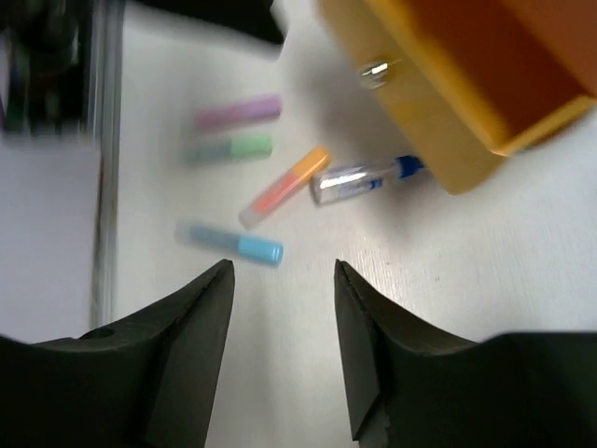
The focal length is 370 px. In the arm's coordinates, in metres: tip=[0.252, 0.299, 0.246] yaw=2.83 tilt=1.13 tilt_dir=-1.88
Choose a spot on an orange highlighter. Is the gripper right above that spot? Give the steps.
Orange highlighter: at (315, 161)
Going straight down, the gripper lands at: (292, 301)
Error right in the image ≈ 0.023 m
Error up in the image ≈ 0.146 m
Image right, in the arm's axes = (cos(yaw), sin(yaw)) = (cos(2.83), sin(2.83)) = (-0.952, 0.307)
Image up, in the arm's axes = (-sin(yaw), cos(yaw)) = (-0.307, -0.952)
Move = error right * image right + error up * image up = 0.023 * (-0.952, 0.307) + 0.146 * (-0.307, -0.952) = (-0.067, -0.132) m
New position = tip + move = (0.252, 0.299) + (-0.067, -0.132) = (0.185, 0.167) m
Distance to move = sqrt((-0.067)^2 + (-0.132)^2) = 0.148 m
Lined up (within 0.02 m)? 0.148 >= 0.02, so no
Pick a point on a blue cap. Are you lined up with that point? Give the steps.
Blue cap: at (264, 251)
Going straight down, the gripper lands at: (292, 301)
Error right in the image ≈ -0.029 m
Error up in the image ≈ 0.048 m
Image right, in the arm's axes = (cos(yaw), sin(yaw)) = (cos(2.83), sin(2.83)) = (-0.952, 0.307)
Image up, in the arm's axes = (-sin(yaw), cos(yaw)) = (-0.307, -0.952)
Move = error right * image right + error up * image up = -0.029 * (-0.952, 0.307) + 0.048 * (-0.307, -0.952) = (0.013, -0.055) m
New position = tip + move = (0.252, 0.299) + (0.013, -0.055) = (0.265, 0.244) m
Distance to move = sqrt(0.013^2 + (-0.055)^2) = 0.057 m
Lined up (within 0.02 m)? 0.057 >= 0.02, so no
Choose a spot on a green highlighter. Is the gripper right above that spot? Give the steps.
Green highlighter: at (249, 147)
Going straight down, the gripper lands at: (292, 301)
Error right in the image ≈ -0.050 m
Error up in the image ≈ 0.165 m
Image right, in the arm's axes = (cos(yaw), sin(yaw)) = (cos(2.83), sin(2.83)) = (-0.952, 0.307)
Image up, in the arm's axes = (-sin(yaw), cos(yaw)) = (-0.307, -0.952)
Move = error right * image right + error up * image up = -0.050 * (-0.952, 0.307) + 0.165 * (-0.307, -0.952) = (-0.003, -0.172) m
New position = tip + move = (0.252, 0.299) + (-0.003, -0.172) = (0.249, 0.127) m
Distance to move = sqrt((-0.003)^2 + (-0.172)^2) = 0.172 m
Lined up (within 0.02 m)? 0.172 >= 0.02, so no
